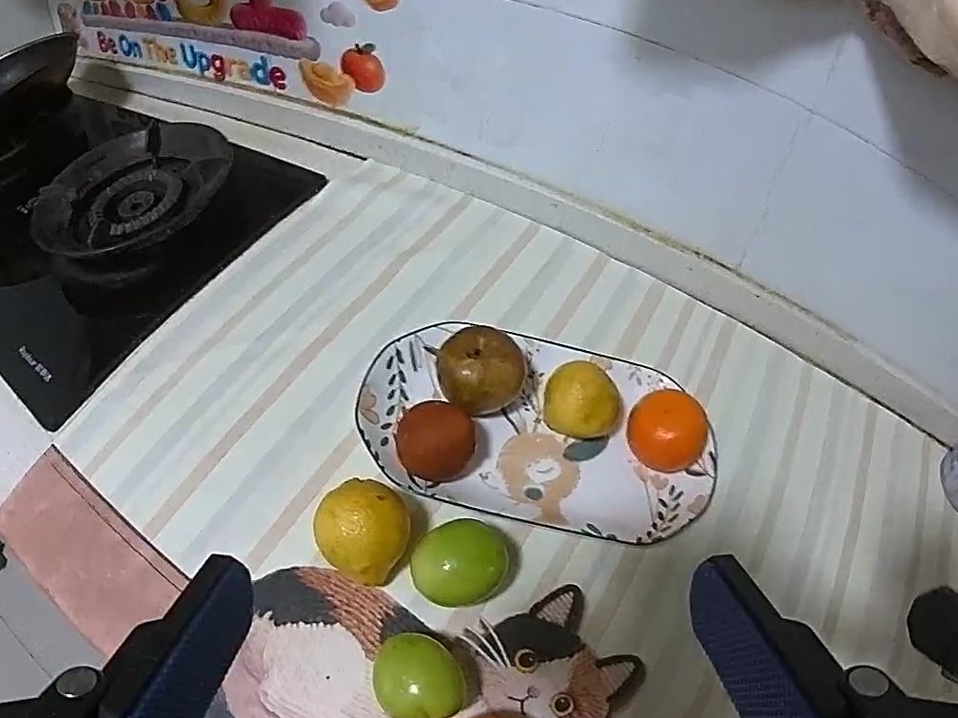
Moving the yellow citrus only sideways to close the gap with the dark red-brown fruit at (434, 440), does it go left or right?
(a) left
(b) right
(a) left
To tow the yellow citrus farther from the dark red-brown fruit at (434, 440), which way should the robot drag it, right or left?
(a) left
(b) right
(b) right
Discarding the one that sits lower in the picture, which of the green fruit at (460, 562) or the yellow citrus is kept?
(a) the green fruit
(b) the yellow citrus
(b) the yellow citrus
